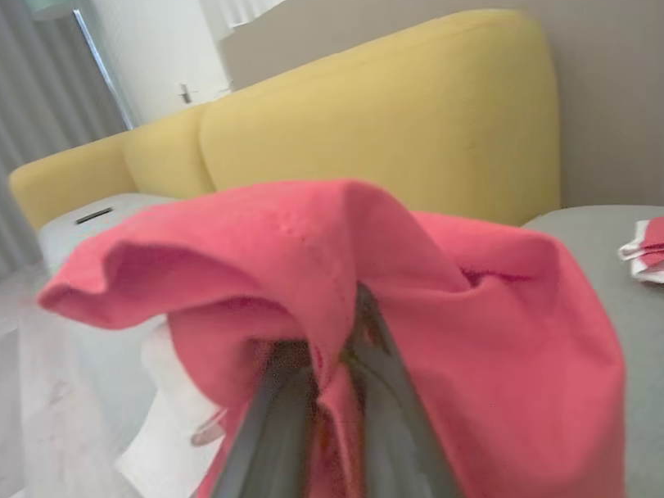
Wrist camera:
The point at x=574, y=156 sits 31.7 inches from the camera.
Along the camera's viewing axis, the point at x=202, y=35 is 67.2 inches out.
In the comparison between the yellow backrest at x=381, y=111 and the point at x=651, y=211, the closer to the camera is the point at x=651, y=211.
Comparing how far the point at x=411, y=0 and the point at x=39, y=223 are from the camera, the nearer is the point at x=411, y=0.
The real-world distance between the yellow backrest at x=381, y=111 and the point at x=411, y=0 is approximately 15.6 inches.
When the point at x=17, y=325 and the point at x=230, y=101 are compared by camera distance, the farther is the point at x=17, y=325.
